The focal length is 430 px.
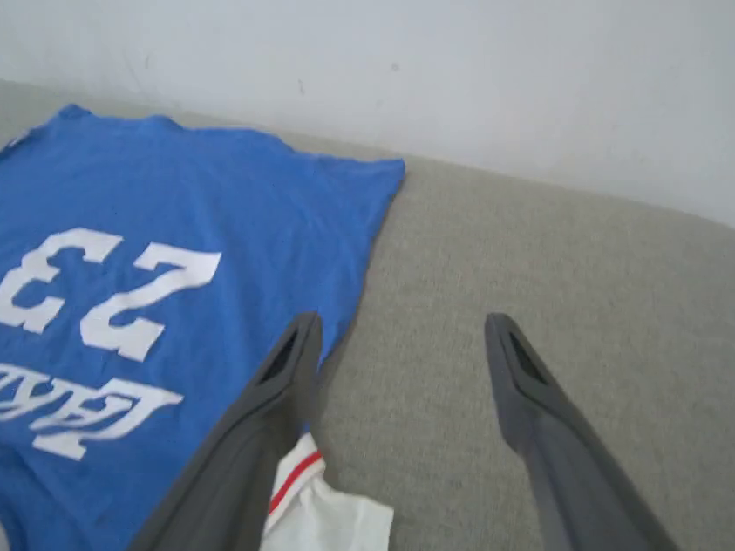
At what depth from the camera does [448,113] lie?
0.542 m

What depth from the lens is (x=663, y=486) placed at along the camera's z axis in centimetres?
22.9

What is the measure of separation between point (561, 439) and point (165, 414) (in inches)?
9.26

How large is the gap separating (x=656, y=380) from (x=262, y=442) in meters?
0.290

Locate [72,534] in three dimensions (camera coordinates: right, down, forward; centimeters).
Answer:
(-14.2, 12.5, 21.5)

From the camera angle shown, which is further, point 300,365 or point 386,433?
point 386,433

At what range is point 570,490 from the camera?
62 mm

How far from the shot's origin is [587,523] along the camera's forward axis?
0.188ft

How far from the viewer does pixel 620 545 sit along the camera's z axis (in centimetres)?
5.3

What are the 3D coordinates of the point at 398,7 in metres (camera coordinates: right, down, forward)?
(0.035, -0.301, 0.473)

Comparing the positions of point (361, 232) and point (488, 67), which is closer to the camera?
point (361, 232)

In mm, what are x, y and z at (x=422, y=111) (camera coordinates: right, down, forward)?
(71, -213, 550)

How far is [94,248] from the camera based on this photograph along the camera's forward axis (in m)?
0.330

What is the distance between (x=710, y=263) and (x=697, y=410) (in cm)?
16.5

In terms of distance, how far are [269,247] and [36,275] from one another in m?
0.159

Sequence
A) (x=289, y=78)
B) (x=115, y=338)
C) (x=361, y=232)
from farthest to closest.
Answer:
(x=289, y=78) → (x=361, y=232) → (x=115, y=338)

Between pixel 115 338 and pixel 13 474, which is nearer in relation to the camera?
pixel 13 474

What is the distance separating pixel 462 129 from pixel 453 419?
0.413 meters

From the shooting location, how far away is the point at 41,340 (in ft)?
0.916

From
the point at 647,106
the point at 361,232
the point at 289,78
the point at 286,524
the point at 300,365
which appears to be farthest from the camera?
the point at 289,78

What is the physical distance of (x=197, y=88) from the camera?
0.641 metres

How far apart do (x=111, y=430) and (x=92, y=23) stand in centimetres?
63.3

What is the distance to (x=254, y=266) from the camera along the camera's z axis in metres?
0.319
